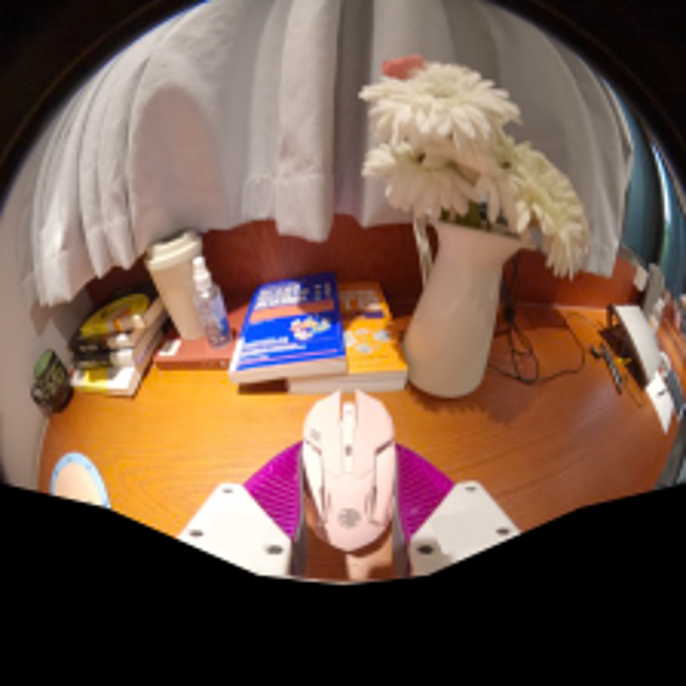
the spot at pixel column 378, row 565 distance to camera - 179 millimetres
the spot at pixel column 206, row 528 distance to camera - 67 millimetres
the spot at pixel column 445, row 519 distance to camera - 76 millimetres
